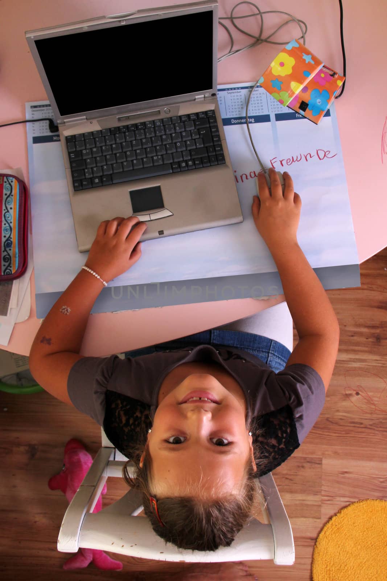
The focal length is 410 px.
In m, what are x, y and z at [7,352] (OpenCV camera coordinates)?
(-0.55, 0.18, 1.22)

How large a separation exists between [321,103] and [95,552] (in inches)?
54.6

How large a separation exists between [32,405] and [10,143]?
2.94ft

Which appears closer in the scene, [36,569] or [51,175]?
[51,175]

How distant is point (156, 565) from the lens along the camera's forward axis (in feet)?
4.32

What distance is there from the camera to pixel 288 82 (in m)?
0.83

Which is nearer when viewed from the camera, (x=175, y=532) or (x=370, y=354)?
(x=175, y=532)

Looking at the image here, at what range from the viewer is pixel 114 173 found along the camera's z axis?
81 centimetres

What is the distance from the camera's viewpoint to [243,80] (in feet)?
2.89

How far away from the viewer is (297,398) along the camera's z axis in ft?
2.49

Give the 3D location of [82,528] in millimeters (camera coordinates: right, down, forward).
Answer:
(-186, 399, 694)

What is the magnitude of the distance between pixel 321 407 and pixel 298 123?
22.7 inches

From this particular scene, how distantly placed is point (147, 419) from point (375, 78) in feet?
2.74

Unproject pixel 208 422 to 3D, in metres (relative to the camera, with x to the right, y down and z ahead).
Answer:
(0.02, 0.21, 0.66)

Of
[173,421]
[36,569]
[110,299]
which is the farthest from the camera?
[36,569]

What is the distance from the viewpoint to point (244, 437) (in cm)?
69

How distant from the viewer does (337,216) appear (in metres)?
0.82

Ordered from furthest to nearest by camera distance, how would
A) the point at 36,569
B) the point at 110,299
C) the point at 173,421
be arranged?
1. the point at 36,569
2. the point at 110,299
3. the point at 173,421

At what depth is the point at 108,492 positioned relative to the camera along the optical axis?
137 cm

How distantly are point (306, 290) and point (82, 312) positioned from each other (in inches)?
16.6

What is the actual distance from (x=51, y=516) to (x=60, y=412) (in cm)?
33

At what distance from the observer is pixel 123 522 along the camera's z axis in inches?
27.8

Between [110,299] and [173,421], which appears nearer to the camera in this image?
[173,421]
